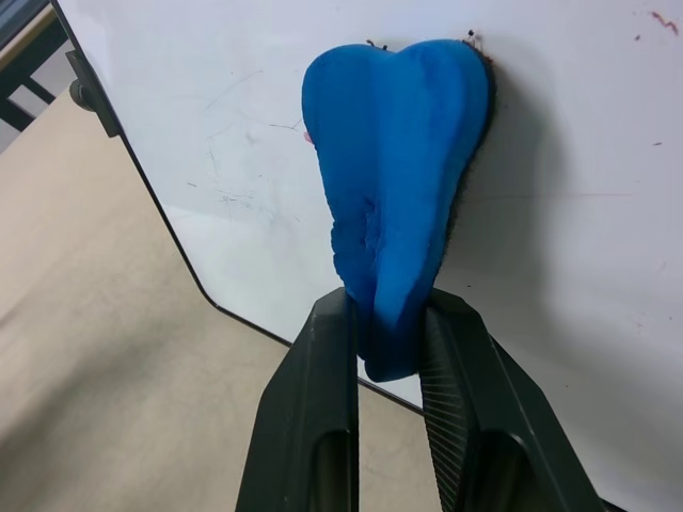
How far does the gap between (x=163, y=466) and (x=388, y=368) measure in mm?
170

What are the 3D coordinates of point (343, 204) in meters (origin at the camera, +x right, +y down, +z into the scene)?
(0.001, -0.011, 0.089)

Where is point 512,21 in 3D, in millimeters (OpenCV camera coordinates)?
(30, -40, 70)

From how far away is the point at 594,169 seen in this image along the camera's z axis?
74 millimetres

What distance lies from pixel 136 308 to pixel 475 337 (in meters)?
0.247

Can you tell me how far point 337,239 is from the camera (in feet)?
0.299

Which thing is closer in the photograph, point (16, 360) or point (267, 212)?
point (267, 212)

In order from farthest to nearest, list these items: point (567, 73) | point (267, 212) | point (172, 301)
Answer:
point (172, 301) → point (267, 212) → point (567, 73)

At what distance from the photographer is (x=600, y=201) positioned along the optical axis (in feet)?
0.251

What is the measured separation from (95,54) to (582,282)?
0.178 metres

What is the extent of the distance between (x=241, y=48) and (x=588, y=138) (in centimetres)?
8.6

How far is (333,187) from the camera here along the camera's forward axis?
0.290ft

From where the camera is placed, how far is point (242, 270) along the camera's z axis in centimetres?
19.1

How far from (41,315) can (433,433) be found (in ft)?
1.081

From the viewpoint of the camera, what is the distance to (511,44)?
72 mm

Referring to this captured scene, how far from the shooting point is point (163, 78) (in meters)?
0.141

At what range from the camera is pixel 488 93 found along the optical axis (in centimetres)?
7.9

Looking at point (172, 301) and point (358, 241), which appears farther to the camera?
point (172, 301)

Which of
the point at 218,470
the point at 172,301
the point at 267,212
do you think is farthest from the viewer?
the point at 172,301

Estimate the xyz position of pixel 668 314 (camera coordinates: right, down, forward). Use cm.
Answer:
(6.4, 1.1, 8.0)

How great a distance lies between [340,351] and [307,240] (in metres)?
0.078

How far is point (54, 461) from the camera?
23.4 centimetres

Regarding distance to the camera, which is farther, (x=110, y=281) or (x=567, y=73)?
(x=110, y=281)
